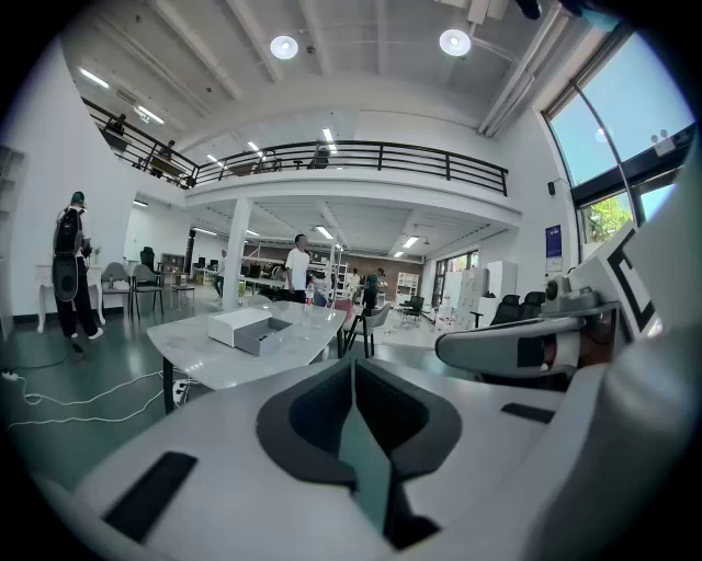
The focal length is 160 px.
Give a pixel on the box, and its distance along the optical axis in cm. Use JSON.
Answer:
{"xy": [261, 332], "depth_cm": 66.4}

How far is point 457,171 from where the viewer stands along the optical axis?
2.489 metres

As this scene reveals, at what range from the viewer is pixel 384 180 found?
238.0 centimetres

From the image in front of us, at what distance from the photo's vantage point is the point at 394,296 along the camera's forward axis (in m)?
5.459

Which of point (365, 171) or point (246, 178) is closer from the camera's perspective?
point (365, 171)

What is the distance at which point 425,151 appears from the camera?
2547 mm

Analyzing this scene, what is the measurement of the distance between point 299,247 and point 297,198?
111.6 centimetres

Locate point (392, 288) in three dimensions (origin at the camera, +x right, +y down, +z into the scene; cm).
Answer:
(139.9, 27.0, 547.0)

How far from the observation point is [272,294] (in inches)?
119.15

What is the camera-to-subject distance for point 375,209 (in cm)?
359.6

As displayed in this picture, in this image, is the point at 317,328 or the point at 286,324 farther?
the point at 317,328

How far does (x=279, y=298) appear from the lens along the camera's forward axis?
285.3 centimetres

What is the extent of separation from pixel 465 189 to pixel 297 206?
3.565 meters

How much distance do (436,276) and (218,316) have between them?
19.327ft

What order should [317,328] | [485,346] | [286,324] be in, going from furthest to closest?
[317,328], [286,324], [485,346]

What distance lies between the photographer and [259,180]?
105.86 inches

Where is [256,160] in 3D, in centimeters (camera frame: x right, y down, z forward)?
(-221.7, -283.7, 308.9)

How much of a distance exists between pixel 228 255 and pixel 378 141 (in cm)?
369.6
